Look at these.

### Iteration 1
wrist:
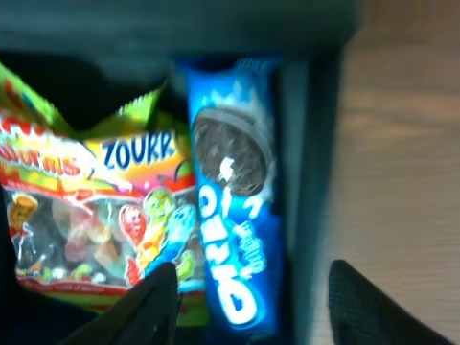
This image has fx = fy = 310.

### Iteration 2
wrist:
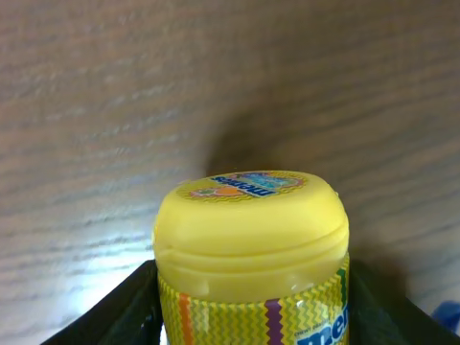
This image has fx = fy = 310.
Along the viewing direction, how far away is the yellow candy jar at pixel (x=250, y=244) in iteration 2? 7.1 cm
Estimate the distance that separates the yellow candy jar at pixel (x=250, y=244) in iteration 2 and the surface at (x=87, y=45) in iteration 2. 9.6 cm
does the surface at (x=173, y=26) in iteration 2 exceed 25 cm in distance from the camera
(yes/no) no
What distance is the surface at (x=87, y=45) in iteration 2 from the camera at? 11.6 cm
